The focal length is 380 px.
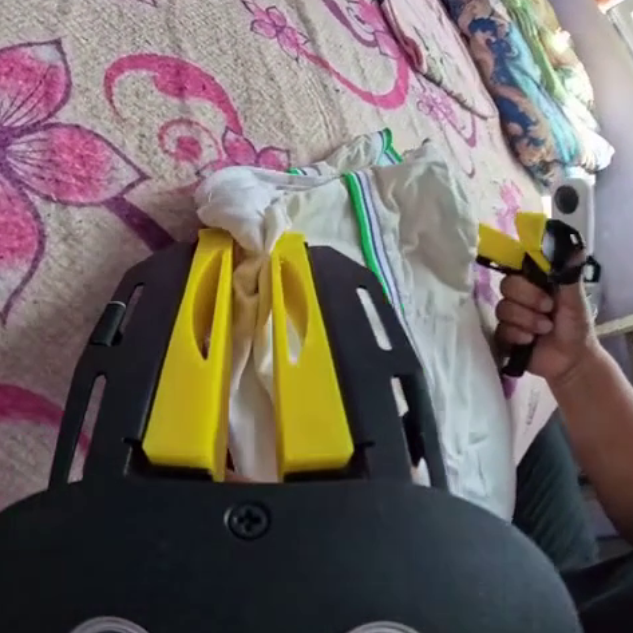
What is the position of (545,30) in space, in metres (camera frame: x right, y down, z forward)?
(0.683, -0.731, 0.741)

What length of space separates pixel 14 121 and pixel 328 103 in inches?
8.76

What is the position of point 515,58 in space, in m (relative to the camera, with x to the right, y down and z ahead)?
(0.487, -0.549, 0.664)

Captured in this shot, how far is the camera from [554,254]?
278 millimetres

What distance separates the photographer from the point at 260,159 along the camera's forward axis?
0.657 ft

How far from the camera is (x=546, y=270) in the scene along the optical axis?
28.6 centimetres

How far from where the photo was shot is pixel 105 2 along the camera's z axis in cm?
13.8

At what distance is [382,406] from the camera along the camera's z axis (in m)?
0.077

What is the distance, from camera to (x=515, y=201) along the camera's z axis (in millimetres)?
608

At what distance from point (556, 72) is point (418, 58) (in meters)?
0.674

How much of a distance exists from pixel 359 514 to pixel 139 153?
0.166 meters

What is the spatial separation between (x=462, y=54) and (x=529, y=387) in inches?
24.73

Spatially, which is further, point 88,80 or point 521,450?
point 521,450

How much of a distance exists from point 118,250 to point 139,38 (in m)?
0.131

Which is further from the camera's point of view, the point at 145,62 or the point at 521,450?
the point at 521,450

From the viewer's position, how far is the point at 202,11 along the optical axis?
0.187 m

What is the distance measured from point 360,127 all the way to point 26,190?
0.254 meters

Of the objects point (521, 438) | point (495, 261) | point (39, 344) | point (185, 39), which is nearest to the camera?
point (39, 344)

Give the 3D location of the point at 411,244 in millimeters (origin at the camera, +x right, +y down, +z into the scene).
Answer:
(68, -48, 258)

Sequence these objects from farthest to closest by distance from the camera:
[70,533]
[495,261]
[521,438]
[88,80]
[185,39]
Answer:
1. [521,438]
2. [495,261]
3. [185,39]
4. [88,80]
5. [70,533]

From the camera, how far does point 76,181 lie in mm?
126

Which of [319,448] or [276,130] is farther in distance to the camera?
[276,130]

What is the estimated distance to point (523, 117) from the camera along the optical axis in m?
0.668
